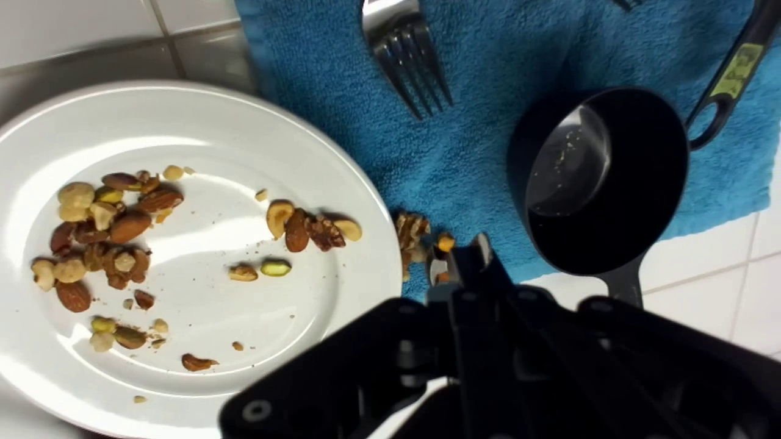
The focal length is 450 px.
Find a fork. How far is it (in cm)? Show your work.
Position in the image: (397, 35)
Edges: (379, 64), (433, 46)
Span in pixels = √((433 - 379)² + (64 - 46)²) = 57 px
Real span ≈ 2.7 cm
Depth = focal length × real span / span in pixels = 450 × 2.7 / 57 = 21.3 cm
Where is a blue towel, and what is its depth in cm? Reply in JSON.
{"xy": [525, 49], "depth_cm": 22.6}
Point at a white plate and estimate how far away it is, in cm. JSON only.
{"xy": [129, 127], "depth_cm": 19.2}
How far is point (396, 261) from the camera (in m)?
0.245
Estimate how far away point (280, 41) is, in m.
0.203
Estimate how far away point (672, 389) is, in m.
0.105
